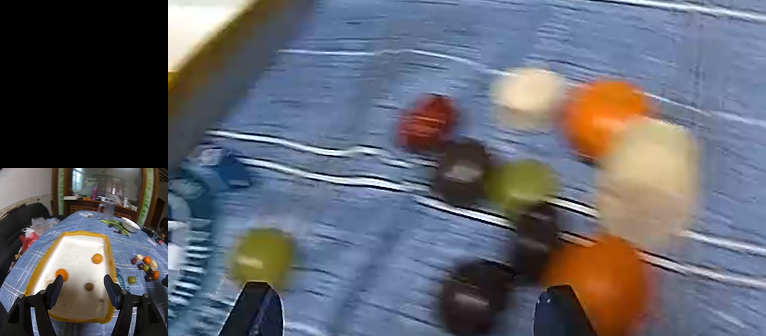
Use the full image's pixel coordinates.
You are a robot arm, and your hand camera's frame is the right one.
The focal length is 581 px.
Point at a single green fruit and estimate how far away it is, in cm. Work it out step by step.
Pixel: (264, 254)
Edges: (228, 254), (294, 261)
Size in pixels = sqrt((294 - 228)^2 + (261 - 254)^2) = 66 px
True size ≈ 2.5 cm
Depth = focal length * true size / size in pixels = 581 * 2.5 / 66 = 22.0 cm
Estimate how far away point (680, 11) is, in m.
0.281
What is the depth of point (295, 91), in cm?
29.9
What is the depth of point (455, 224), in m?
0.218
